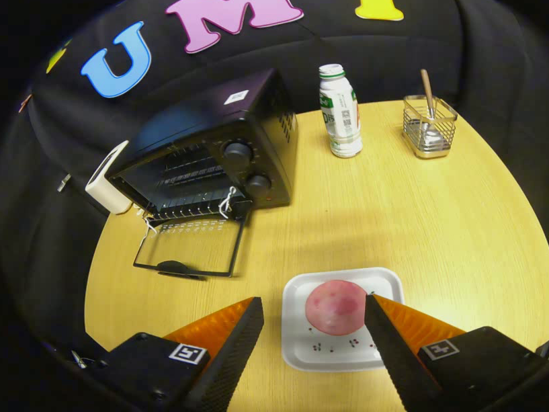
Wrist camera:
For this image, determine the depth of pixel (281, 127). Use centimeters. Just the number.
33.6
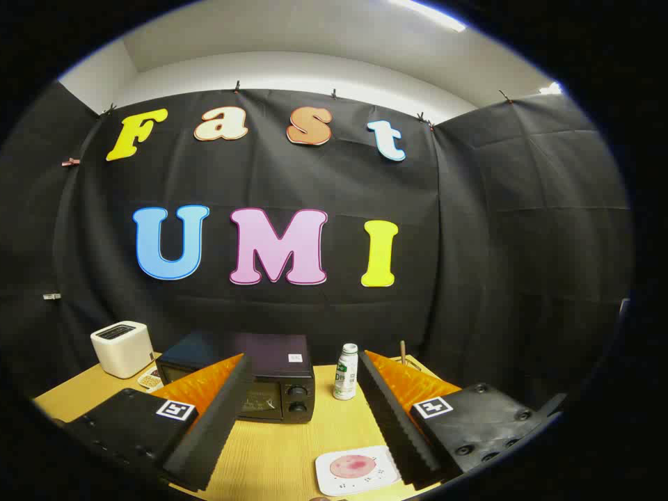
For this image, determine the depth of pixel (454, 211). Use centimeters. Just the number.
105.4
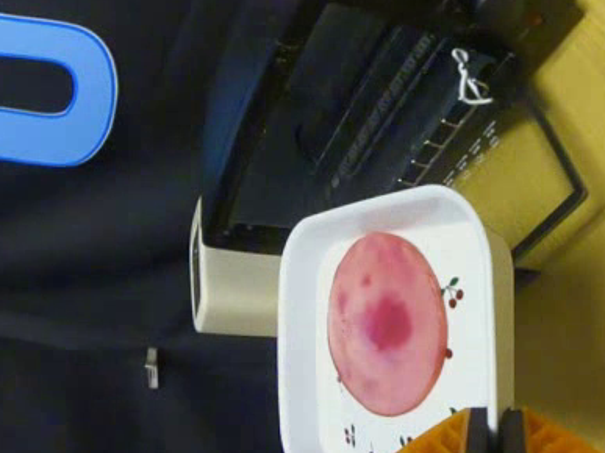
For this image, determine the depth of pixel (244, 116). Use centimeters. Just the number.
34.3
